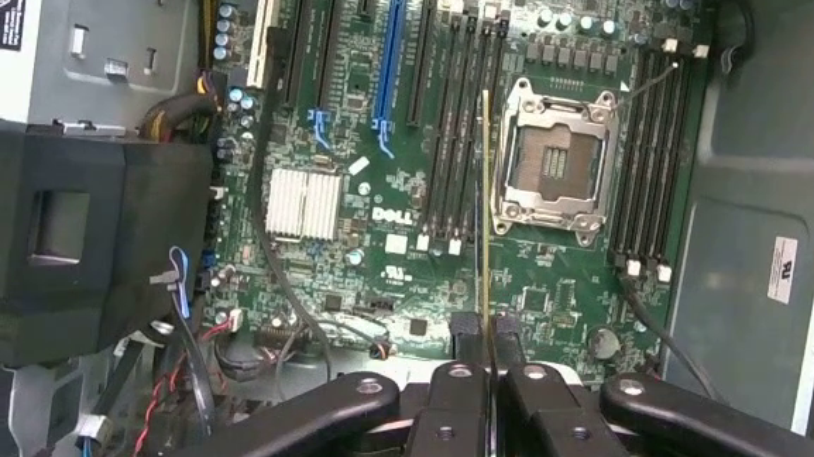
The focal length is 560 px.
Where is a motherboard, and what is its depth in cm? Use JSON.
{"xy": [409, 17], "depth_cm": 36.1}
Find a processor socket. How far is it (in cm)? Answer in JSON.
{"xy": [556, 151], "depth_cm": 36.3}
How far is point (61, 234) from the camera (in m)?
0.235
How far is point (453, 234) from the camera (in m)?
0.362
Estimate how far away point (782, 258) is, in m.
0.263
